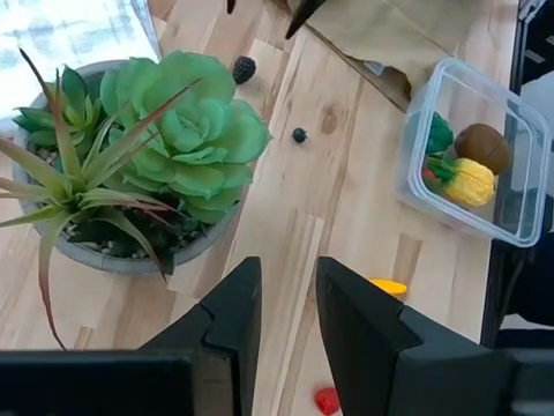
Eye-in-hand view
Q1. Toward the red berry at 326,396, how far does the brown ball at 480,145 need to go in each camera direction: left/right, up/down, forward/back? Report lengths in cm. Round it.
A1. left by 19 / down by 25 / back by 7

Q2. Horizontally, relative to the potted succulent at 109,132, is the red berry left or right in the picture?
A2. right

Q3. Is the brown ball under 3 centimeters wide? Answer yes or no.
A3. No

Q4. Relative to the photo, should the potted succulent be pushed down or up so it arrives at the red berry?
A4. down

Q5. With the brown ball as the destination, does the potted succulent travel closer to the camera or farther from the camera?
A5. farther

